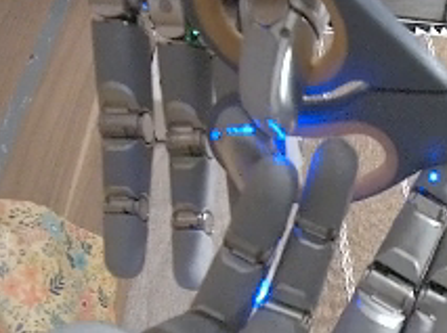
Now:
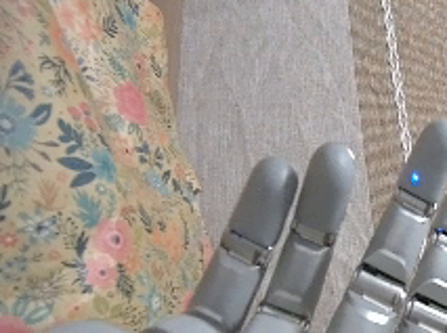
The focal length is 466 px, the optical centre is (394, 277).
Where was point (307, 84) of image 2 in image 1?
hidden
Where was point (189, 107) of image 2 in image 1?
[141, 296]
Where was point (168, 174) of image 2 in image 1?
out of view
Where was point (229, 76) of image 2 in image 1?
hidden
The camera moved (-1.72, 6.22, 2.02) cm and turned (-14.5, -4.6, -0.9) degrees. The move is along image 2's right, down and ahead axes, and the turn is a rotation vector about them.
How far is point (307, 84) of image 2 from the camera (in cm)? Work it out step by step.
In image 1: hidden, so can't triangulate
Depth ≈ 60.4 cm
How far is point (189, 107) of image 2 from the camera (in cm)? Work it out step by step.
In image 1: (141, 296)
Lens distortion: small, but non-square pixels can throw off triangulation
Depth ≈ 58.5 cm
